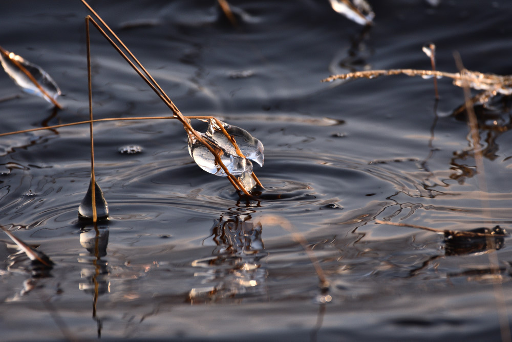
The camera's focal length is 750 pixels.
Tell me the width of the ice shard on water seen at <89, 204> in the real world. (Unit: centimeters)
approximately 1.5 centimeters
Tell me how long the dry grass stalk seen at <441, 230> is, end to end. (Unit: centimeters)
approximately 5.9 centimeters
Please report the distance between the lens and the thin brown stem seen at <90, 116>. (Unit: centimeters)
approximately 36.1 centimeters
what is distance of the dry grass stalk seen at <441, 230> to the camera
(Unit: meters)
approximately 0.369 meters
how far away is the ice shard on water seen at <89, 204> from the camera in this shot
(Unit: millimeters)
approximately 393 millimeters
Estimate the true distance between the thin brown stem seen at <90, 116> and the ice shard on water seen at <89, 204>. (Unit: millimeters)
approximately 54 millimeters
